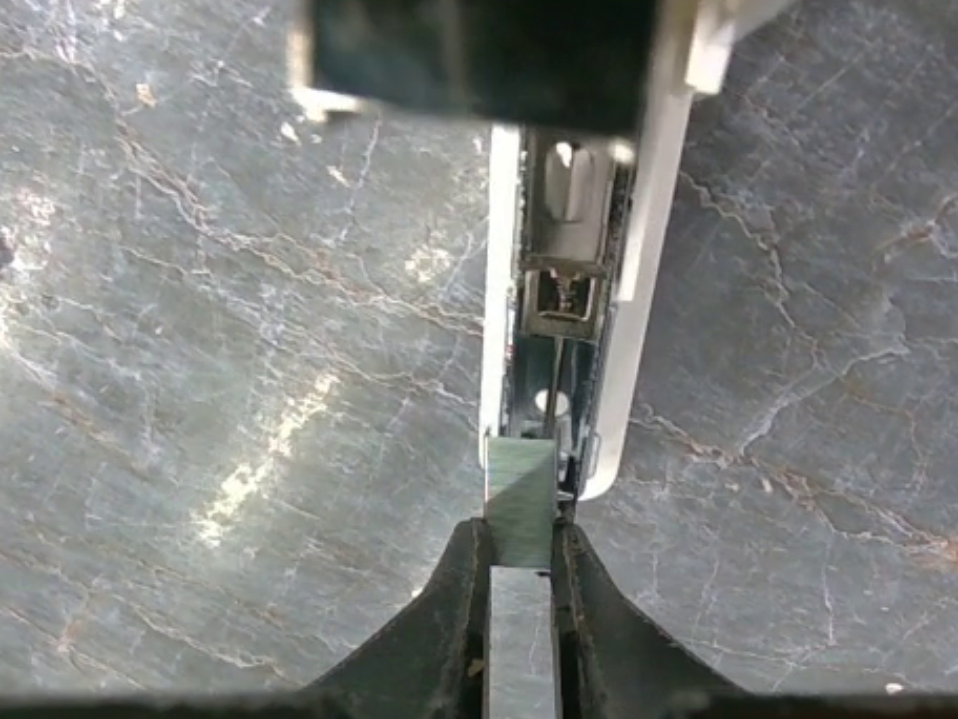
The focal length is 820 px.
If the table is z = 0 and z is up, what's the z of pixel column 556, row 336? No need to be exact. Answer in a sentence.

Its height is 3 cm.

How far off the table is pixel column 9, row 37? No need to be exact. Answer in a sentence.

Its height is 0 cm.

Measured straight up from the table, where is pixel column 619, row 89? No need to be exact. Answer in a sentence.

It's 4 cm up.

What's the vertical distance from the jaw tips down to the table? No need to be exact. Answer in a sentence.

The drop is 4 cm.

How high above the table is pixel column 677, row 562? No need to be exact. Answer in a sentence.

It's 0 cm up.

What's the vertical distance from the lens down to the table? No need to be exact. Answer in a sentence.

It's 14 cm up.

